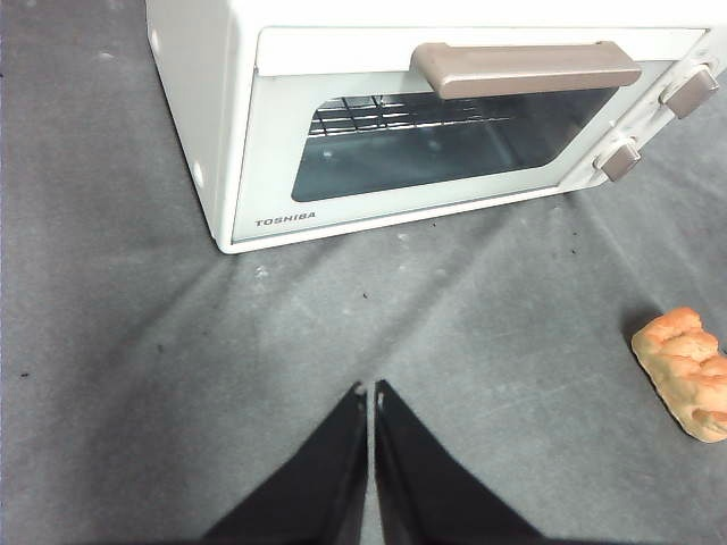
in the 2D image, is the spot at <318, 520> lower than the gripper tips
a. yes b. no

a. yes

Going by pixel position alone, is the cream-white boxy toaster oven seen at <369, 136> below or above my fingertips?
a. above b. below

a. above

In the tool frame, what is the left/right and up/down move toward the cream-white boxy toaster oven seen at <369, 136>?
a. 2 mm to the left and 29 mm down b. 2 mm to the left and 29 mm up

b. 2 mm to the left and 29 mm up

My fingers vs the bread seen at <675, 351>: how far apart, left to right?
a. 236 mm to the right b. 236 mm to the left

a. 236 mm to the right

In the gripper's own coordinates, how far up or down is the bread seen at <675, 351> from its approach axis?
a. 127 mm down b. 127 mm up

a. 127 mm down

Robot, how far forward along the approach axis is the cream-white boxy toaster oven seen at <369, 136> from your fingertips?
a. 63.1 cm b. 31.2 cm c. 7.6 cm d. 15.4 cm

b. 31.2 cm

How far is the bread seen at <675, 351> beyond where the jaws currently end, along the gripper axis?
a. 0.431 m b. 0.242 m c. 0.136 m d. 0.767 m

b. 0.242 m

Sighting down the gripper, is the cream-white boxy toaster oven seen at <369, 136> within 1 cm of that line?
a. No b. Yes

a. No

